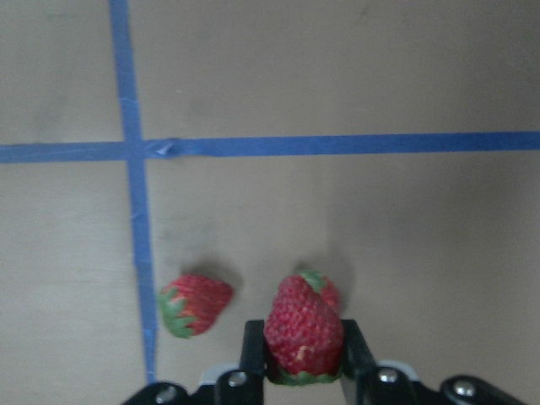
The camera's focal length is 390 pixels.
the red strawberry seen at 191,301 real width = 30 mm.
